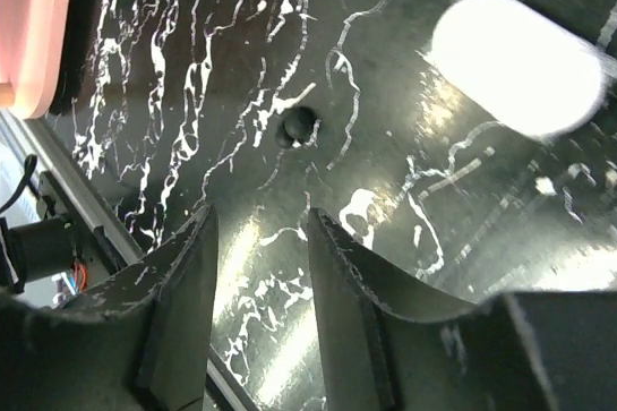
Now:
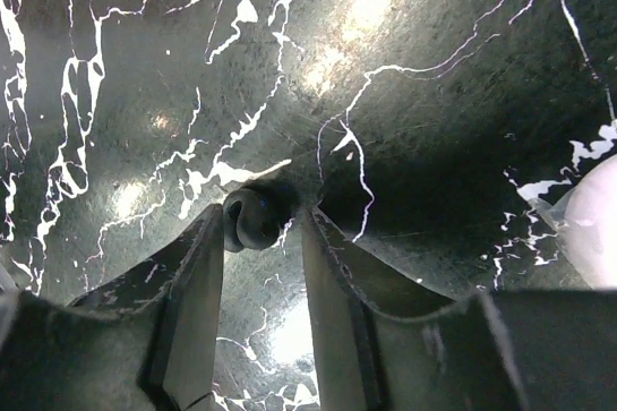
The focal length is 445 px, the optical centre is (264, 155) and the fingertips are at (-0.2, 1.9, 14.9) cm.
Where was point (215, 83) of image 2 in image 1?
[272, 52]
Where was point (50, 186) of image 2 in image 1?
[173, 157]
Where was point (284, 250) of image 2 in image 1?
[316, 145]
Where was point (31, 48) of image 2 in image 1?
[168, 66]
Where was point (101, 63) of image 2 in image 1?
[209, 62]
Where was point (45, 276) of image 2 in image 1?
[164, 233]
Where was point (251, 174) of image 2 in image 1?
[294, 100]
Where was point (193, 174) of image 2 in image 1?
[261, 113]
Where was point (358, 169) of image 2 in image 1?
[348, 75]
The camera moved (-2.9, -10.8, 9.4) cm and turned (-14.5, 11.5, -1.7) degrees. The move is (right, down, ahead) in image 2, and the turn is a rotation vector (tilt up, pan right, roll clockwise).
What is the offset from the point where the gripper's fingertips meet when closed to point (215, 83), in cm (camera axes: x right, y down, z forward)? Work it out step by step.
Match in image 1: (272, 52)
Lens distortion: small
Without the rotation = (272, 52) rotated by (14.5, -11.5, 1.7) degrees = (183, -81)
Parallax in y = -81 - 83 = -164 px
Pixels from centre = -81 - 155 = -236 px
Depth = (focal length · move down - pixels from centre · move ahead) / parallax = (445 · (-10.8) - (-236) · 9.4) / (-164) = (-4806 - (-2218.4)) / (-164) = -2587.6 / (-164) = 15.8 cm
Right of the camera = (x - centre x) · depth / focal length = (215 - 264) · 15.8 / 445 = -1.7 cm
Down from the camera = (y - centre y) · depth / focal length = (83 - 155) · 15.8 / 445 = -2.6 cm
Offset = (right, down, depth) - fingertips = (-1.7, -2.6, 15.8) - (-0.2, 1.9, 14.9) = (-1.5, -4.5, 0.9) cm
Would the fingertips close on that exact spot? no
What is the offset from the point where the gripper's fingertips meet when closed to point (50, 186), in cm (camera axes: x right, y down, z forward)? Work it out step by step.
Match in image 1: (173, 157)
Lens distortion: small
Without the rotation = (173, 157) rotated by (14.5, -11.5, 1.7) degrees = (71, 33)
Parallax in y = 33 - 186 = -153 px
Pixels from centre = 33 - 155 = -122 px
Depth = (focal length · move down - pixels from centre · move ahead) / parallax = (445 · (-10.8) - (-122) · 9.4) / (-153) = (-4806 - (-1146.8)) / (-153) = -3659.2 / (-153) = 23.9 cm
Right of the camera = (x - centre x) · depth / focal length = (50 - 264) · 23.9 / 445 = -11.5 cm
Down from the camera = (y - centre y) · depth / focal length = (186 - 155) · 23.9 / 445 = 1.7 cm
Offset = (right, down, depth) - fingertips = (-11.5, 1.7, 23.9) - (-0.2, 1.9, 14.9) = (-11.3, -0.2, 9.0) cm
Would the fingertips close on that exact spot? no
